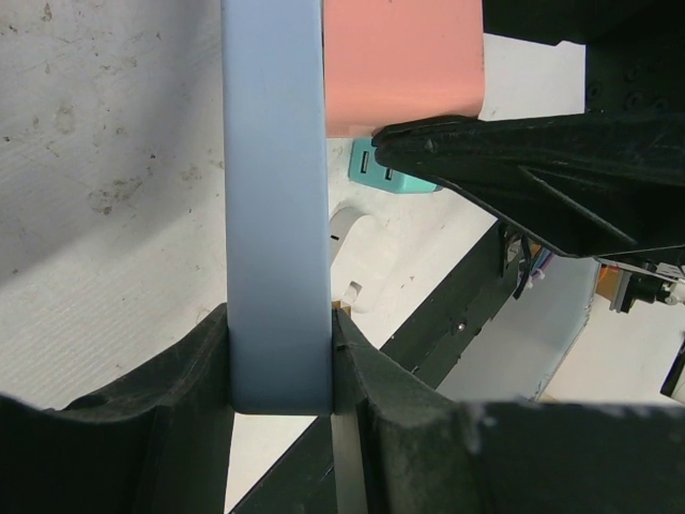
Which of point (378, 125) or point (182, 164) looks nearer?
point (378, 125)

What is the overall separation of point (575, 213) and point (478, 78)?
0.06 metres

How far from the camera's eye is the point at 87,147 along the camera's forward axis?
6.31 inches

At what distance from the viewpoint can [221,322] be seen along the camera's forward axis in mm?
121

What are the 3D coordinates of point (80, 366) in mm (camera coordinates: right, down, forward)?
(-110, 46, 185)

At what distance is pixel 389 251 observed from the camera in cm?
30.8

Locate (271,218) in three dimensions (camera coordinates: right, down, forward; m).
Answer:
(-0.018, -0.010, 0.117)

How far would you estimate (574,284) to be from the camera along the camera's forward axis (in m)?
0.83

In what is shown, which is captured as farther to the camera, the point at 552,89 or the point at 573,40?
the point at 552,89

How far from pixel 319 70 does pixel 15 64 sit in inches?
3.90

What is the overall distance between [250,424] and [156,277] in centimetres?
13.0

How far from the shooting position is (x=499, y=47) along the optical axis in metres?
0.37

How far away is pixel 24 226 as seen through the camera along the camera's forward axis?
0.15 m

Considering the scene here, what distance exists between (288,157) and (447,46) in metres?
0.05

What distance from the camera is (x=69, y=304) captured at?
0.17 meters

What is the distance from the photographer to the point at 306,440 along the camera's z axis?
13.32 inches

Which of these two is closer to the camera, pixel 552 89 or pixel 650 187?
pixel 650 187

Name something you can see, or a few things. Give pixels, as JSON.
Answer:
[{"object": "socket", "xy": [396, 180]}]
